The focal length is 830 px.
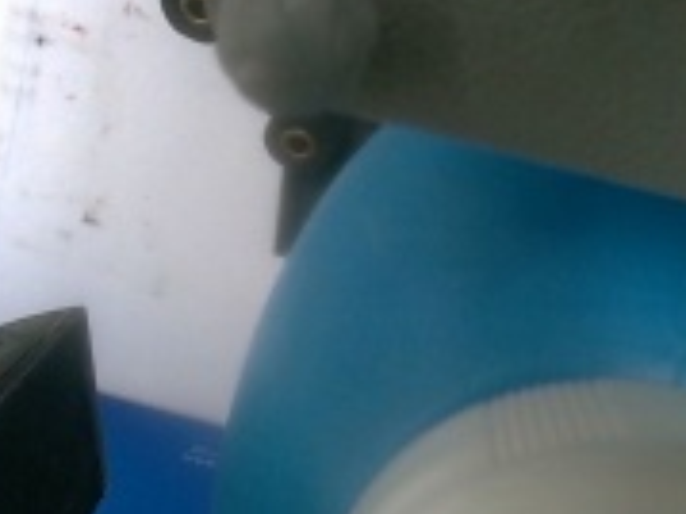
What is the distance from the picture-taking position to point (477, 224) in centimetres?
7.1

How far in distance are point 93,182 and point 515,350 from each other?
326 millimetres

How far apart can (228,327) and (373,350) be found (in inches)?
12.26

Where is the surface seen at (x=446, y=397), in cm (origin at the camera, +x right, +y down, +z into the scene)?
(0.8, 1.1, 6.7)

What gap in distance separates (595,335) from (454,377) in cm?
1.2

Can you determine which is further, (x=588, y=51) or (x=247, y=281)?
(x=247, y=281)

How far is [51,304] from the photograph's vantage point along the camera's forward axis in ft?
1.252

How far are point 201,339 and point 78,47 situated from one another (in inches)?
5.31

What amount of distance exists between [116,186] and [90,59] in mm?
53

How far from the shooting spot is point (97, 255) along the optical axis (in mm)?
374

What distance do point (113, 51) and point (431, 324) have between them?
31.4cm

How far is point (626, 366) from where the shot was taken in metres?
0.064

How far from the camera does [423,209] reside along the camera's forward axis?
7.4cm

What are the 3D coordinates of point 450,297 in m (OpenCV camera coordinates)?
(0.009, 0.003, 0.069)

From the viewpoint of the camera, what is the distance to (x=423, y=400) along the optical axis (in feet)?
0.222

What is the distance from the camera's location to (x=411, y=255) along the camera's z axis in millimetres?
73

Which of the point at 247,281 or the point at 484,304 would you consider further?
the point at 247,281

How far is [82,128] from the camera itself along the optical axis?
0.360 meters

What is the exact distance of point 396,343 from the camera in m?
0.070

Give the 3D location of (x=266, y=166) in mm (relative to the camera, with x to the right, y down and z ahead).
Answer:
(-32, -38, 358)
